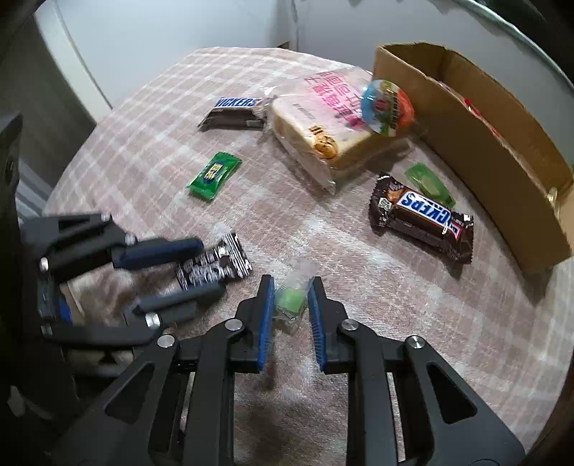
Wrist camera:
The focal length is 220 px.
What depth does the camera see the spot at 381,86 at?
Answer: Approximately 4.7 in.
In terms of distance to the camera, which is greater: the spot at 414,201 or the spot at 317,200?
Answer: The spot at 317,200.
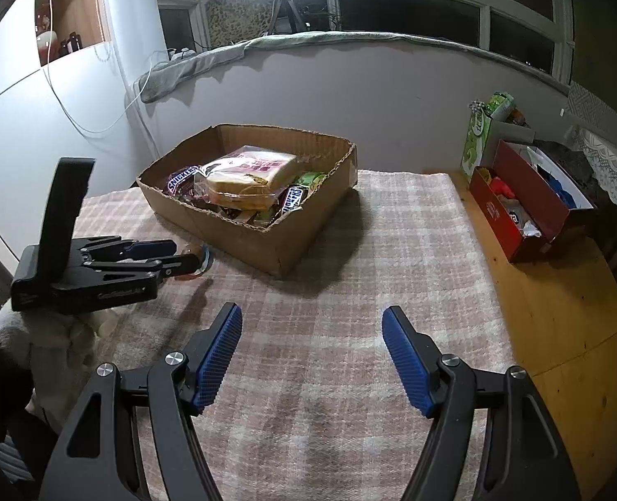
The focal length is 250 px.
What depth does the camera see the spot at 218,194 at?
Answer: Approximately 9.7 in.
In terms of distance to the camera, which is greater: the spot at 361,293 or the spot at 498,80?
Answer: The spot at 498,80.
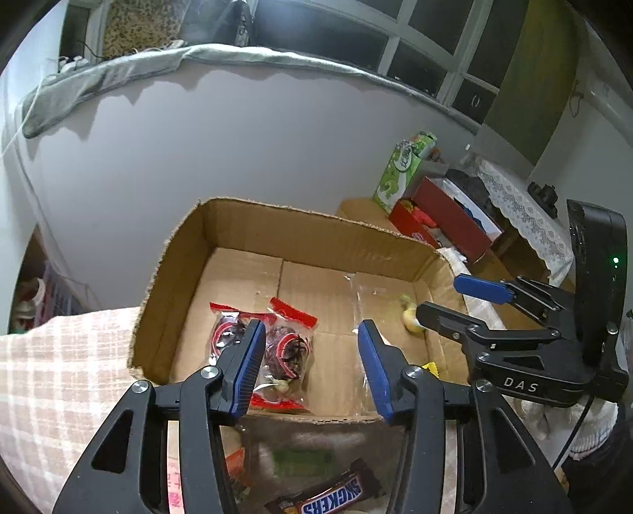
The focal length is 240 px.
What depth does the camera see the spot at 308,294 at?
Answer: Approximately 9.4 in.
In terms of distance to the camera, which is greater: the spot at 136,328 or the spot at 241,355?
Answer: The spot at 136,328.
